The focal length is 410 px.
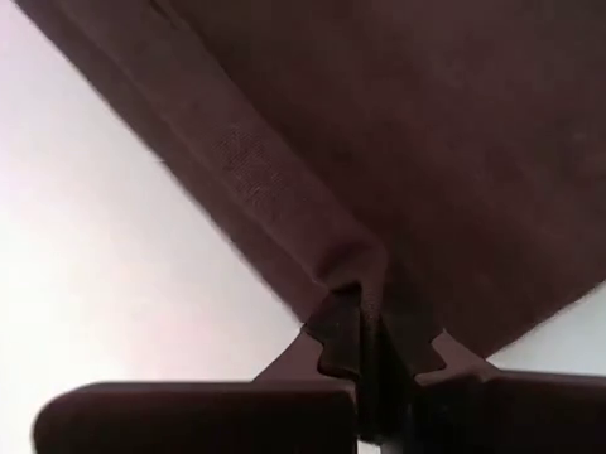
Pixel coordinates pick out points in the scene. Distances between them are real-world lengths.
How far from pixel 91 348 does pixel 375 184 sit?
0.479 feet

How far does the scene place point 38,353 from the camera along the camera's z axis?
0.20 metres

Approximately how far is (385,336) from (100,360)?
15.8 cm

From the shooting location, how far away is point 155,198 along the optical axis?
16.9 centimetres

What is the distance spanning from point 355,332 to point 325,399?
1.64 inches

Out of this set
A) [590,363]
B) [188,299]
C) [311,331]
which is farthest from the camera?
[188,299]

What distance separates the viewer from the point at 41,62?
183 millimetres

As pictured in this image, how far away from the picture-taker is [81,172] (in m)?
0.18

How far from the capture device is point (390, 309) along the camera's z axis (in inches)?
3.30

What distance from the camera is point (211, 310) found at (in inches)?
6.46

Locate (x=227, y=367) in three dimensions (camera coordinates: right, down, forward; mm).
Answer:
(-30, 56, 164)

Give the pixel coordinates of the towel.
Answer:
[350,271]

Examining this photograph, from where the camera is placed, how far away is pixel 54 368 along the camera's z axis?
194 mm

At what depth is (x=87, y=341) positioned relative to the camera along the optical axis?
0.19 metres

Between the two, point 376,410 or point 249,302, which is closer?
point 376,410

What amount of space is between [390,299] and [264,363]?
0.08 metres

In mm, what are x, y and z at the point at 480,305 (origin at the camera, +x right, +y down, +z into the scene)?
(58, 26, 131)

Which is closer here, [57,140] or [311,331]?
[311,331]
